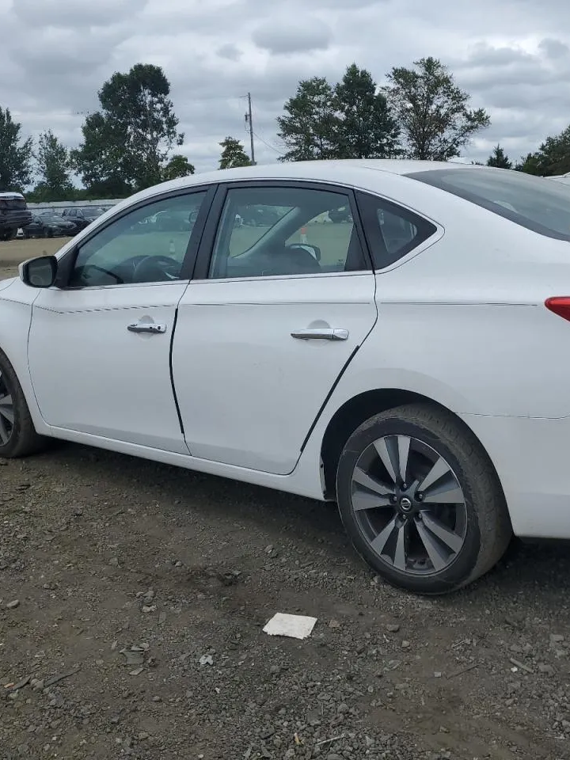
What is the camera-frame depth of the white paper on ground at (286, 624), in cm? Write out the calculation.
Edges: (266, 623), (312, 629)
True span across the view ≈ 17.0 cm
Span in the image = √((312 − 266)² + (629 − 623)²) = 46 px
Focal length ≈ 850 px
Depth = focal length × true span ÷ span in the image = 850 × 17.0 ÷ 46 = 314.1 cm
